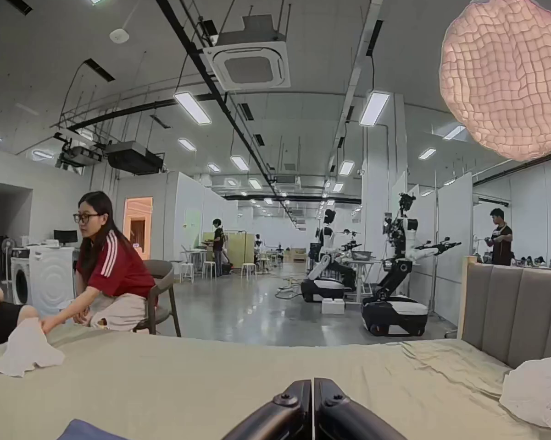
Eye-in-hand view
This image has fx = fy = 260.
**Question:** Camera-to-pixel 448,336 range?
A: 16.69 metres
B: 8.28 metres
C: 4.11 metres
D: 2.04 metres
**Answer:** D: 2.04 metres

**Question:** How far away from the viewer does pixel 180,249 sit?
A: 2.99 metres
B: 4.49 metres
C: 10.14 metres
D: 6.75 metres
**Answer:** D: 6.75 metres

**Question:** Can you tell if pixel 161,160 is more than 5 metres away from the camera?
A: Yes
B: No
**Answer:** A: Yes

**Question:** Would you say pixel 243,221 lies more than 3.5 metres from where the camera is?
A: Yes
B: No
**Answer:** A: Yes

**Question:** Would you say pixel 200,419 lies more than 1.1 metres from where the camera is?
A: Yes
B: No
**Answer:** B: No

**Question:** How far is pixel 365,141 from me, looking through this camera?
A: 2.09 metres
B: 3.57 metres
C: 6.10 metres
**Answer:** C: 6.10 metres

